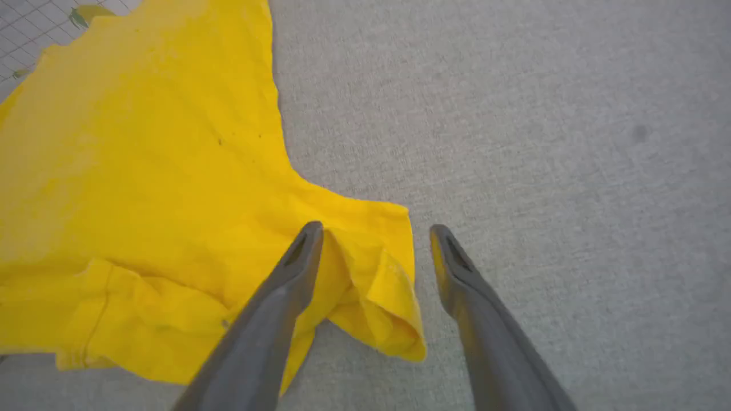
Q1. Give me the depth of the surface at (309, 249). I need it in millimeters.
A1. 93 millimeters.

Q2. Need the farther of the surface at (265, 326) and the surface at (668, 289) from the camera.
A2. The surface at (668, 289).

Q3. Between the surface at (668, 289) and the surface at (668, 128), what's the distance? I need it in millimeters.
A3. 81 millimeters.

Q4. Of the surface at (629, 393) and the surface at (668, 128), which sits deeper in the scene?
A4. The surface at (668, 128).

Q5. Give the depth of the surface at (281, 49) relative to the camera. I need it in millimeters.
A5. 206 millimeters.

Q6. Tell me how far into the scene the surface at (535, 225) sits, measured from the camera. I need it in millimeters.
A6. 133 millimeters.

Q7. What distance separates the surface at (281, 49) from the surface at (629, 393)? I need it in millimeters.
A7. 274 millimeters.

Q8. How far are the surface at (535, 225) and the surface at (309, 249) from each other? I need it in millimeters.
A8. 107 millimeters.

